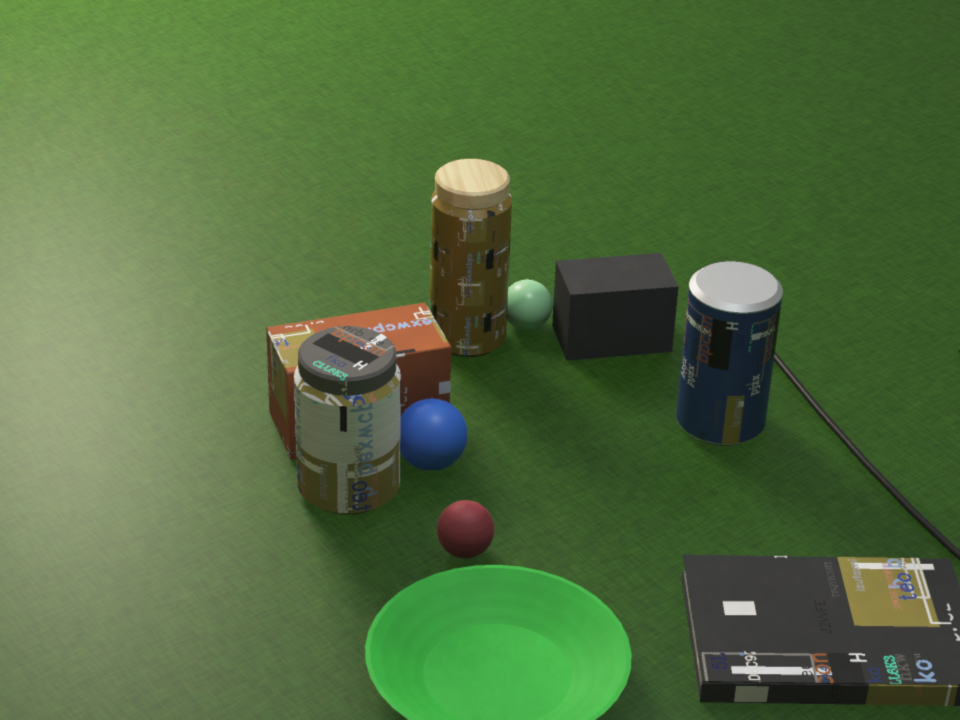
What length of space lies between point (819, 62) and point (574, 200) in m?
0.395

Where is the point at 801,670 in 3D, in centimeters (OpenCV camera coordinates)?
(19.8, 19.2, 122.3)

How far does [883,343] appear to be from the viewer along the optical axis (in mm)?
1566

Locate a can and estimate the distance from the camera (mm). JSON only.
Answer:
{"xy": [728, 353], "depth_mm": 1396}

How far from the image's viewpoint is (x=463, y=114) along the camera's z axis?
1877mm

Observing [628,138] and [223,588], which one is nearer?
[223,588]

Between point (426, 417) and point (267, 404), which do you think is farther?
point (267, 404)

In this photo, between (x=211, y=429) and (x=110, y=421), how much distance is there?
0.075 metres

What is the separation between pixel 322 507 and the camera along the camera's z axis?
1359 millimetres

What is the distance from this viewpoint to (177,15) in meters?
2.047

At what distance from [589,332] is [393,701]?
0.430 metres

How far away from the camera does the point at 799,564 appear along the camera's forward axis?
4.292 ft

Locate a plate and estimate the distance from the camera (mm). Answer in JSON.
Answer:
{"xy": [497, 648], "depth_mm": 1251}

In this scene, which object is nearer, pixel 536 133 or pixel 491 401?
pixel 491 401

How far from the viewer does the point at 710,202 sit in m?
1.749

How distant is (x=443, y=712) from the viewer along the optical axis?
3.934ft

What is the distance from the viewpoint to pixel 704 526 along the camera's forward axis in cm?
136.6

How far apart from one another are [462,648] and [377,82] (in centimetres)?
82.1

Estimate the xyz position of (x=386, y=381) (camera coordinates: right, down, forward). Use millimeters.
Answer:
(-62, 14, 1317)
